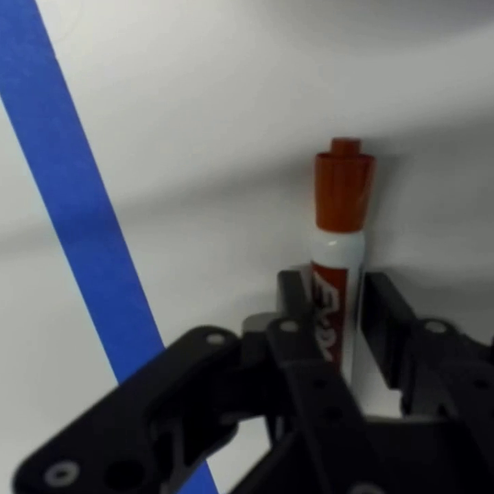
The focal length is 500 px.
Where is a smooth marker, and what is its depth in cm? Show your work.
Location: (343, 167)
Edges: (312, 256), (363, 262)
Apparent size = sqrt((363 - 312)**2 + (262 - 256)**2) = 51 px
Physical size ~ 1.6 cm
Depth = focal length * physical size / apparent size = 500 * 1.6 / 51 = 15.7 cm
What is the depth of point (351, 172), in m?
0.15
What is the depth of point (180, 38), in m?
0.15
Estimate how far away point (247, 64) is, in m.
0.16
